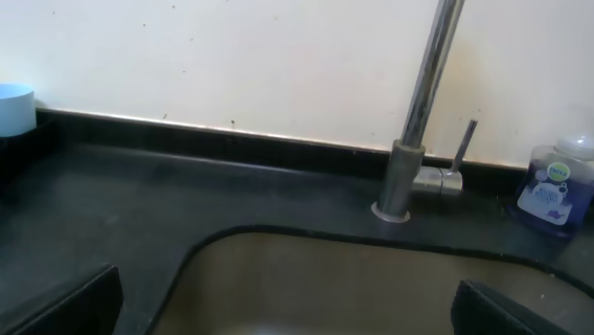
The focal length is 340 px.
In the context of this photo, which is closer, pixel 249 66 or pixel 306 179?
pixel 249 66

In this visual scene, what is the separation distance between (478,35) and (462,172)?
0.630 ft

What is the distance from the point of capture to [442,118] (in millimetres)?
502

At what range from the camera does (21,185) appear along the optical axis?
1.342 ft

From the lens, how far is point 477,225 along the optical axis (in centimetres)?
44.6

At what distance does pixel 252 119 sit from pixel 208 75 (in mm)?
87

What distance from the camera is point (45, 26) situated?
453 millimetres

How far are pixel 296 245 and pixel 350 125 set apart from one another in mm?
205

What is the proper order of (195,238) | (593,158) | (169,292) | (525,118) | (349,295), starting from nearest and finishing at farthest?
1. (169,292)
2. (195,238)
3. (349,295)
4. (593,158)
5. (525,118)

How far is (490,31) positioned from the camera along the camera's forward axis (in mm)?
450

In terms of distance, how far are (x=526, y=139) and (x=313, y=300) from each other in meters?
0.392

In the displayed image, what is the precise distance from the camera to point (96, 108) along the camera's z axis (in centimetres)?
50.1

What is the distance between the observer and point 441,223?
44.2 centimetres

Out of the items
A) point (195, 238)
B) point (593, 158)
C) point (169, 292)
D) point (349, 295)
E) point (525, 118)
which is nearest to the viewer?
point (169, 292)

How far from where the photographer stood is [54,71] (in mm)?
479

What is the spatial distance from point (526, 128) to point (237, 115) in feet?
1.382

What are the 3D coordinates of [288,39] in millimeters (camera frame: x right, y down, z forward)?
(-12, -170, 455)

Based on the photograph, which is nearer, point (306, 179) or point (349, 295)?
point (349, 295)

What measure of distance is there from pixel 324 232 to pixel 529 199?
0.956 feet

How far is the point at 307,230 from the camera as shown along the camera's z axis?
39.5 centimetres

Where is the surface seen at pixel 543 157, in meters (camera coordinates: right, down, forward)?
(0.322, -0.013, 0.455)

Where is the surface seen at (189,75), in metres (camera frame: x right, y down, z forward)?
(-0.152, -0.129, 0.479)

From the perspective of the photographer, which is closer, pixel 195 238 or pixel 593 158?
pixel 195 238
